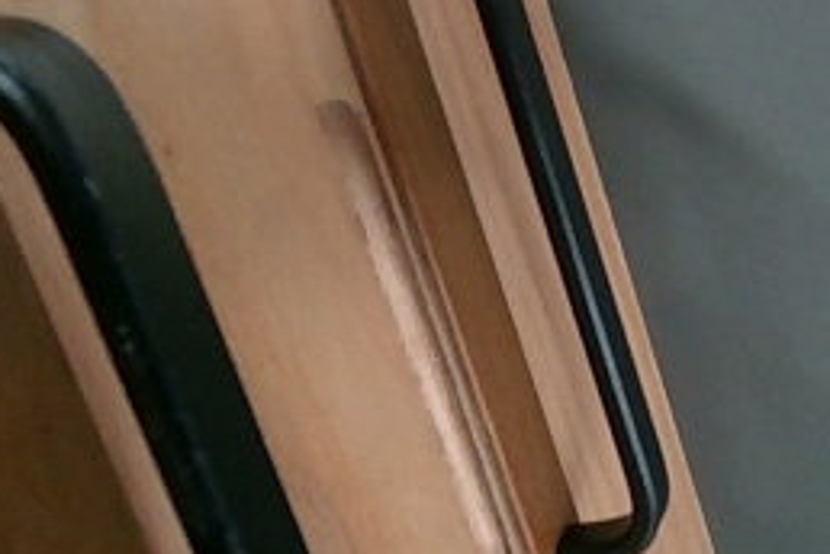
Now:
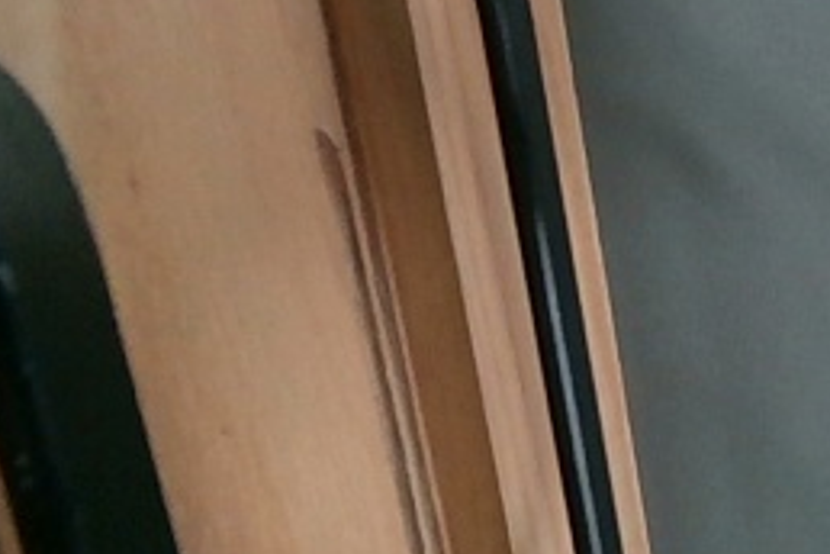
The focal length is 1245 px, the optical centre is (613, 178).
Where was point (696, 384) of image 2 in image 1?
[710, 312]
